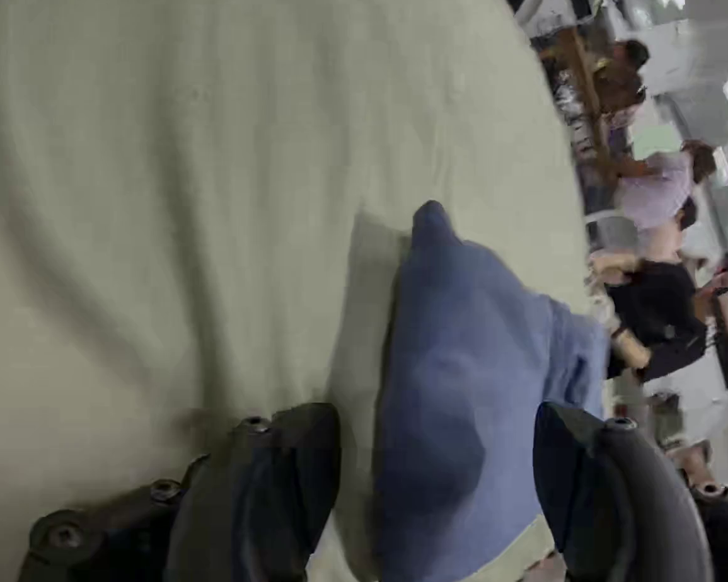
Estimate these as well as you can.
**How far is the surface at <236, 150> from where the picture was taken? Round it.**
Approximately 13 centimetres

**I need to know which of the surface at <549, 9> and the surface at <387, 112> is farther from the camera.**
The surface at <549, 9>

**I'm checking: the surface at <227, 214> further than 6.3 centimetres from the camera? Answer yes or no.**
Yes

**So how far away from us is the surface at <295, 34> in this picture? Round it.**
Approximately 16 centimetres

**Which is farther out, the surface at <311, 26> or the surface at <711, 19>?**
The surface at <711, 19>

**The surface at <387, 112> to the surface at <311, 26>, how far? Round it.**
Approximately 8 centimetres

